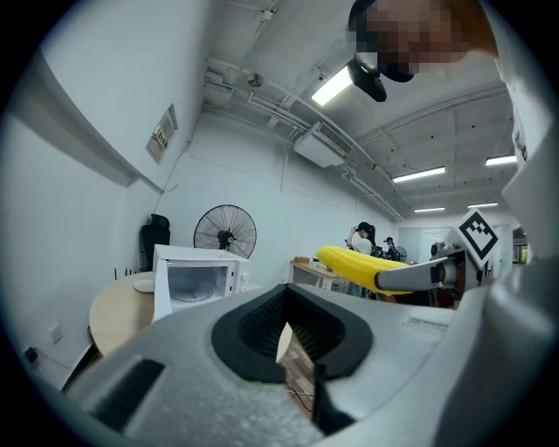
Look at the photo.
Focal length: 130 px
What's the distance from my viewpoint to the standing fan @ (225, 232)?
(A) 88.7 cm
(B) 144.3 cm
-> B
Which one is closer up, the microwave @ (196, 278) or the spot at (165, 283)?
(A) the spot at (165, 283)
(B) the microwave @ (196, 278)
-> A
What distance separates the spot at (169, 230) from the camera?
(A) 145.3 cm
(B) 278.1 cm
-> A
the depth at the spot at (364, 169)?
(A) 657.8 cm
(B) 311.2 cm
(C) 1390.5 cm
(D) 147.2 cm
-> B
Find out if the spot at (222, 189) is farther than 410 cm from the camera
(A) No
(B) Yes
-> A
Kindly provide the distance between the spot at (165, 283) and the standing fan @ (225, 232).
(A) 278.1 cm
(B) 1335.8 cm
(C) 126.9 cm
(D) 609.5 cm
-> C
